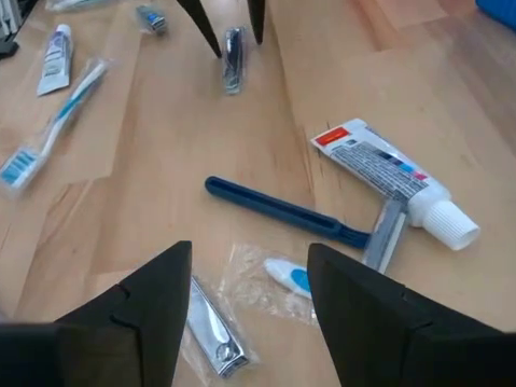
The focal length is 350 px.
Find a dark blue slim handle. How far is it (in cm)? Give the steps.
Position in the image: (287, 212)
Endpoints: (205, 182), (367, 241)
Span in the image = sqrt((367 - 205)**2 + (241 - 182)**2) = 172 px
Real span ~ 9.9 cm
Distance = focal length * real span / span in the image = 350 * 9.9 / 172 = 20.1 cm
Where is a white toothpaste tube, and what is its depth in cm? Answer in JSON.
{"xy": [351, 144], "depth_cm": 21.2}
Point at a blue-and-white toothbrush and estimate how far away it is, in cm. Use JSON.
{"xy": [16, 173], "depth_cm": 26.5}
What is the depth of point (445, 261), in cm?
16.7
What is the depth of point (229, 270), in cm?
19.1
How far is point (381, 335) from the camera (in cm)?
6.6
